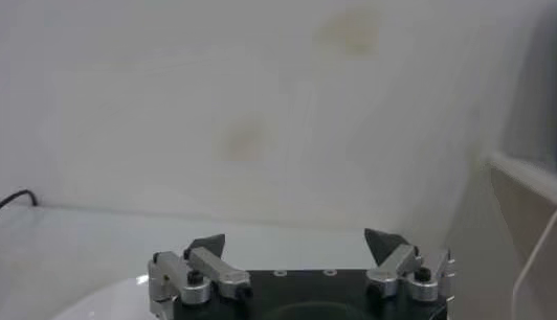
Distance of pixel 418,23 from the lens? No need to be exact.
Its depth is about 20 in.
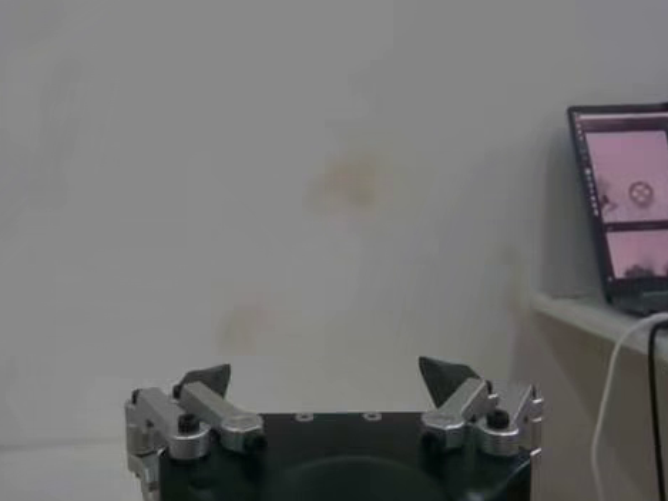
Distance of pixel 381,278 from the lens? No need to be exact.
Its depth is about 25 in.
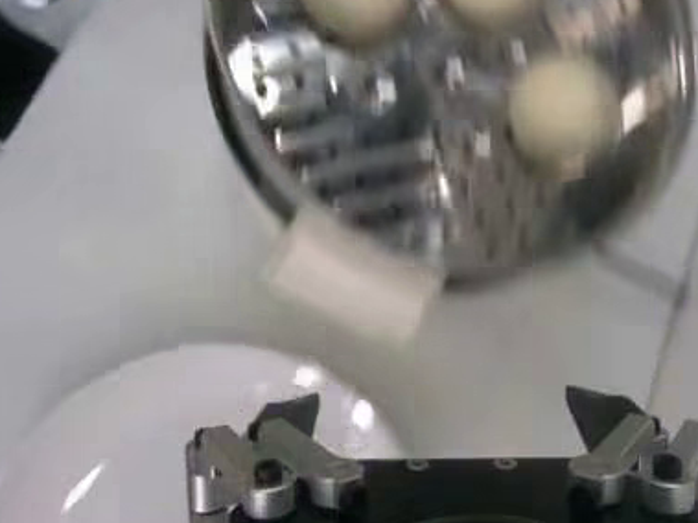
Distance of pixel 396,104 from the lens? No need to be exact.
Its depth is about 15 in.
